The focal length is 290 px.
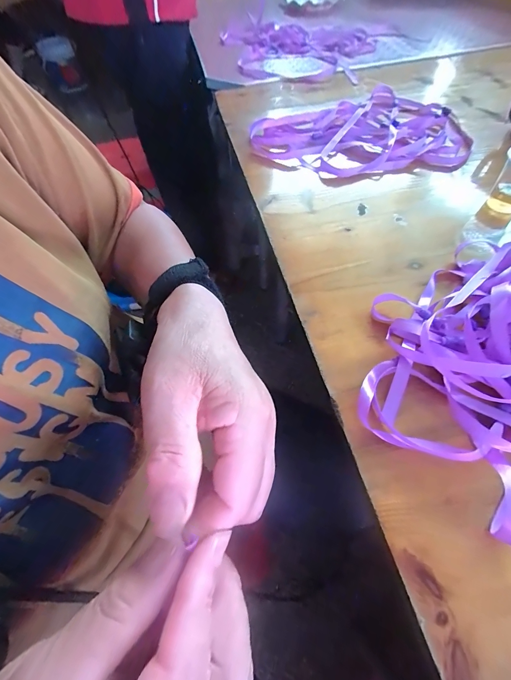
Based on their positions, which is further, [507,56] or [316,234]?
[507,56]

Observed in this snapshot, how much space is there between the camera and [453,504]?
188 mm

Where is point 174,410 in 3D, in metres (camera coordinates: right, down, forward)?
(-0.035, 0.031, 0.126)

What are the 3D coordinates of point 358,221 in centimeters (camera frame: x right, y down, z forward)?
(12.0, -13.8, 34.0)

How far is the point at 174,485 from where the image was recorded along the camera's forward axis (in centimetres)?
11.8

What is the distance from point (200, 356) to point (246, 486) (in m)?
0.061

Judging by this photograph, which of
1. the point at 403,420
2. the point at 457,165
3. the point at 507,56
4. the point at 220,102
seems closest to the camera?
the point at 403,420

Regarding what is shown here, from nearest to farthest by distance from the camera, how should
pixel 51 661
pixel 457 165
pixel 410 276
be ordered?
pixel 51 661 → pixel 410 276 → pixel 457 165

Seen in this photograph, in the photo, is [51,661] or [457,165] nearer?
[51,661]

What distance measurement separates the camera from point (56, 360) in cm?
17.1

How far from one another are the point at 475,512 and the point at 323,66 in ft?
2.839

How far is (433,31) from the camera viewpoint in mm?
676

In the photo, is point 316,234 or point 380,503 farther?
point 316,234

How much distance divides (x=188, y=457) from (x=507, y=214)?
43.1 cm

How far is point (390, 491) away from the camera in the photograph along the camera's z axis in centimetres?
19.2

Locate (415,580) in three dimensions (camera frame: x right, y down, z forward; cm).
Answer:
(9.1, 13.8, 16.8)

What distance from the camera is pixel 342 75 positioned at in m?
0.596

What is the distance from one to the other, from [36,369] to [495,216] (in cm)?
47.3

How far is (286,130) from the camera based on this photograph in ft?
1.513

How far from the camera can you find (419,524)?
183 mm

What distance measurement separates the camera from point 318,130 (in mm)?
445

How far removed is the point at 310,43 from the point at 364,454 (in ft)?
3.123

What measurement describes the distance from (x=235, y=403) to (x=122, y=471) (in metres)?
0.129
